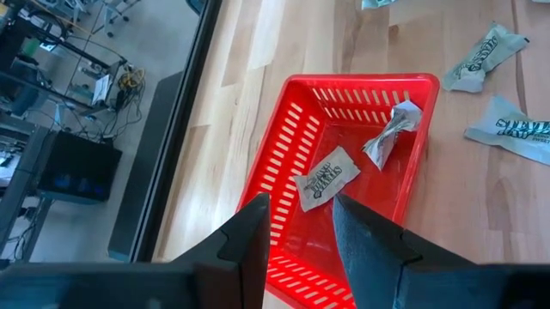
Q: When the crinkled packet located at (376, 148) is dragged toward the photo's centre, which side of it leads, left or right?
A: Left.
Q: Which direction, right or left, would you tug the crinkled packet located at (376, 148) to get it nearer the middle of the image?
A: Left.
